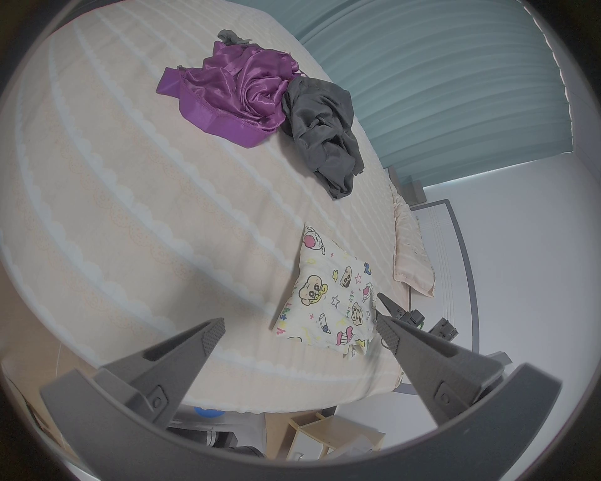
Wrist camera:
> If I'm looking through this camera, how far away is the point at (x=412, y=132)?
About 107.0 cm from the camera.
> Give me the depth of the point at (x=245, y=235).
Close to 21.1 cm.
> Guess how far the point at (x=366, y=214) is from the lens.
Roughly 57.0 cm.
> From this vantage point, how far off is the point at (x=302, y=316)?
Maybe 20.9 cm.
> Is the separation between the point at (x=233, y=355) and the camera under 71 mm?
No
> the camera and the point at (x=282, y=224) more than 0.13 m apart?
Yes
